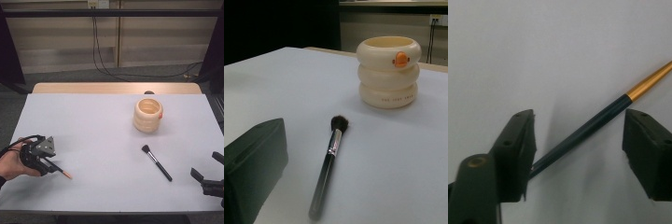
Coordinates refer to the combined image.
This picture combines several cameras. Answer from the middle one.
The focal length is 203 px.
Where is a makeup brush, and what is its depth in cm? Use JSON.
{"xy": [328, 163], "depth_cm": 22.9}
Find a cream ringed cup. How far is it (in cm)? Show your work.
Pixel: (388, 74)
Endpoints: (358, 72), (418, 72)
Span in pixels = 418 − 358 = 60 px
Real span ≈ 9.7 cm
Depth = focal length × real span / span in pixels = 203 × 9.7 / 60 = 32.8 cm
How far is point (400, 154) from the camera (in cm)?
24.9
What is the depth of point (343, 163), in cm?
24.0
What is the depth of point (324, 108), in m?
0.350
